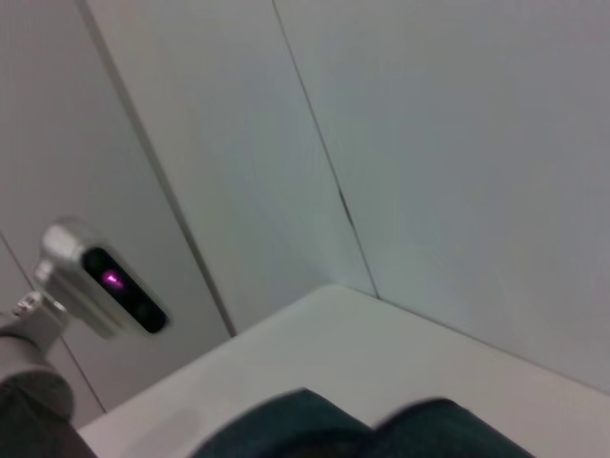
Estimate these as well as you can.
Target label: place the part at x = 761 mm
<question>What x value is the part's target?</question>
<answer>The part's target x value is 761 mm.</answer>
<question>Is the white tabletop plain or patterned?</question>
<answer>Plain</answer>
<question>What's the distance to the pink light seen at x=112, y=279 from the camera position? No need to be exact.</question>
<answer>38 cm</answer>
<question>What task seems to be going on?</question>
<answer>None clear; the white surface looks empty</answer>
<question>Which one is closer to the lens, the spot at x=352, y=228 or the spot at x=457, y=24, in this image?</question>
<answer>The spot at x=457, y=24</answer>
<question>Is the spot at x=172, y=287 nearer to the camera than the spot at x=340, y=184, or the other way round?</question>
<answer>The spot at x=340, y=184</answer>
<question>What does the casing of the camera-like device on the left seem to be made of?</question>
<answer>Silver metal, or metal-look plastic</answer>
